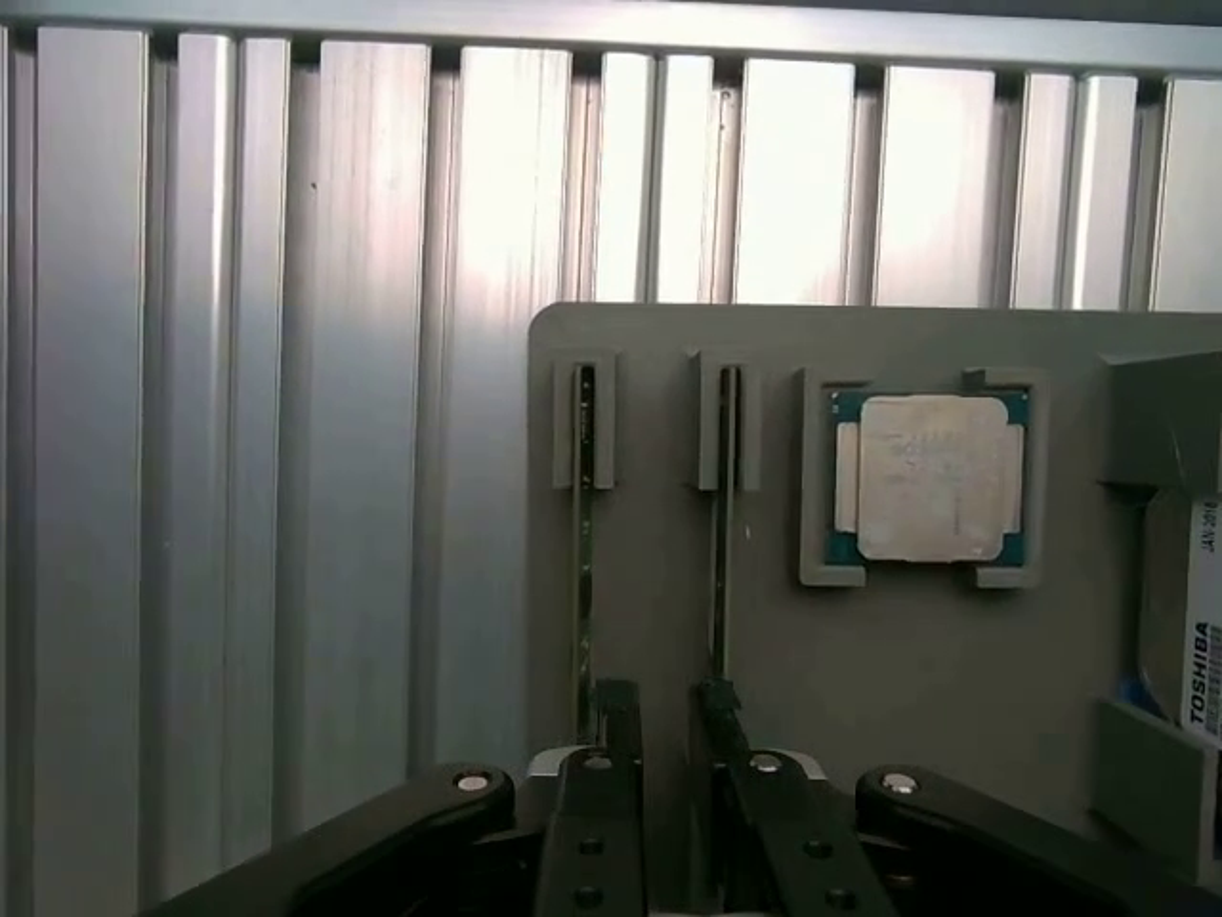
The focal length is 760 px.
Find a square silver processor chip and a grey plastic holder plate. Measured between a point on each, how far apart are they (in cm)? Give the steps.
Square silver processor chip: pixel (930, 463), depth ≈ 19.3 cm
Grey plastic holder plate: pixel (923, 667), depth ≈ 20.9 cm
Offset across the image ≈ 5.7 cm
Depth offset = 20.9 - 19.3 = 1.6 cm
Total distance = sqrt(offset across the image^2 + depth offset^2) = sqrt(5.7^2 + 1.6^2) = 5.9 cm
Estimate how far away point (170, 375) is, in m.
0.21
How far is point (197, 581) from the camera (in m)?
0.22
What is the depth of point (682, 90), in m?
0.21
